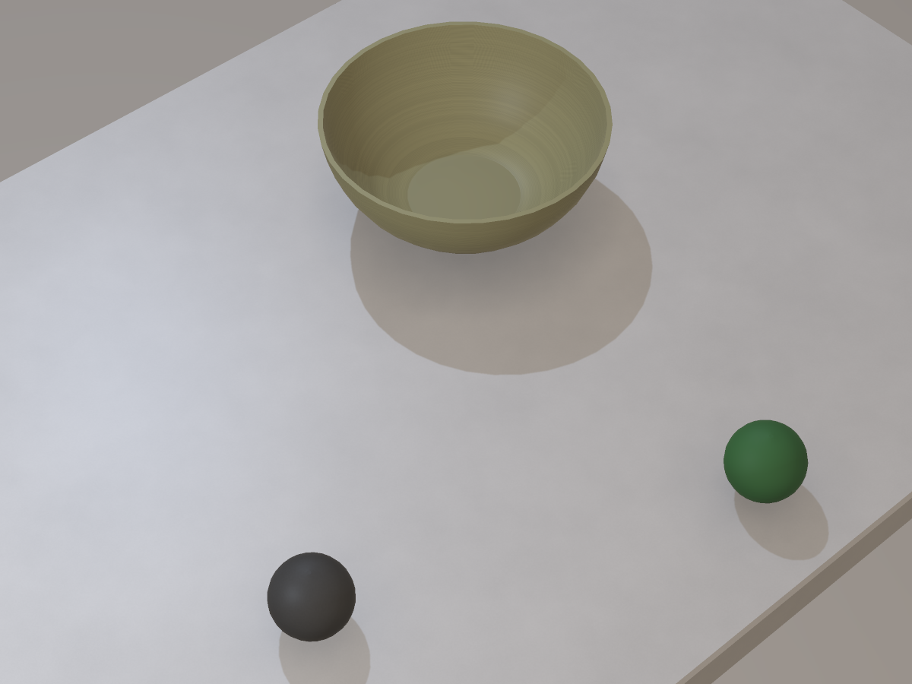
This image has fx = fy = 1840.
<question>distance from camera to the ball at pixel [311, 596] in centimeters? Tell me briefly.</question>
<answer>It's roughly 86.9 cm from the lens.</answer>
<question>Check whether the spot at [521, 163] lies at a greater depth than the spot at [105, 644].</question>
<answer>yes</answer>
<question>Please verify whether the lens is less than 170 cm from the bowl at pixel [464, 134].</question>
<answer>yes</answer>
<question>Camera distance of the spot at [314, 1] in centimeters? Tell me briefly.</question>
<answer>Close to 234.2 cm.</answer>
